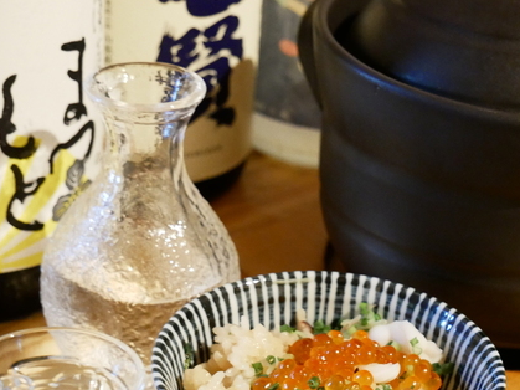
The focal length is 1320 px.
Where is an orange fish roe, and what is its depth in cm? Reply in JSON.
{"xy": [344, 365], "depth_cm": 46.8}
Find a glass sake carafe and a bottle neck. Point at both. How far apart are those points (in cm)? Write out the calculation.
Glass sake carafe: pixel (138, 215), depth ~ 52.1 cm
Bottle neck: pixel (144, 153), depth ~ 51.1 cm
Difference in the image plane ~ 2.4 cm
Depth difference = 52.1 - 51.1 = 1.0 cm
Distance = sqrt(difference in the image plane**2 + depth difference**2) = sqrt(2.4**2 + 1.0**2) = 2.6 cm
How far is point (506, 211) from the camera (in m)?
0.49
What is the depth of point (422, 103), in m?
0.48
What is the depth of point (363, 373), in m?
0.47
